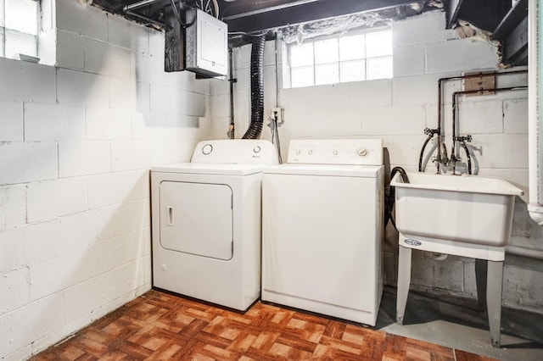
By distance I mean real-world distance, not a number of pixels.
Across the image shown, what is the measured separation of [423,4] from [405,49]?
0.29 metres

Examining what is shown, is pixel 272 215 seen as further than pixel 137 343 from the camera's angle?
Yes

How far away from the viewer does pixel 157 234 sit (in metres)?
2.35

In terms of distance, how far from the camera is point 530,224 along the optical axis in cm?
204

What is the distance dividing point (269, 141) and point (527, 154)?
5.88ft

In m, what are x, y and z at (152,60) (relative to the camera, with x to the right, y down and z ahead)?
(-0.87, -0.88, 2.35)

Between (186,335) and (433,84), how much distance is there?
7.44 feet

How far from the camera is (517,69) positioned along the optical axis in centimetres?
202

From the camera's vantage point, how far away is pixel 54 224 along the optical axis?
1748 mm

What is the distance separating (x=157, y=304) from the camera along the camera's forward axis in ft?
7.15

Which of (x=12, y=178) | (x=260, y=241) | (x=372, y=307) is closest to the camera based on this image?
(x=12, y=178)

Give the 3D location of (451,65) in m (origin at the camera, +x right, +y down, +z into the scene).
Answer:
(1.22, -0.78, 2.17)

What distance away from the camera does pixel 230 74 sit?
2.89 meters

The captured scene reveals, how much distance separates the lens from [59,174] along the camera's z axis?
1.77 m

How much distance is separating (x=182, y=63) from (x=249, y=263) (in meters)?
1.39

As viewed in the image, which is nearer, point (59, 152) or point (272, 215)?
point (59, 152)

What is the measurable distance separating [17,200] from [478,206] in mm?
2307

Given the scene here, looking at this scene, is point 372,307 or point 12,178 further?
point 372,307

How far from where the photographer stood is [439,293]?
2279 mm

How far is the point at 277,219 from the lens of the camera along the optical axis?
6.88 feet

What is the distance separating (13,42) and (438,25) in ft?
8.43

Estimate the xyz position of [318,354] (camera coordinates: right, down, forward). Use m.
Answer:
(0.24, 0.89, 1.64)

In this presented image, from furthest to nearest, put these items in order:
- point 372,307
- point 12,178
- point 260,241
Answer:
point 260,241
point 372,307
point 12,178
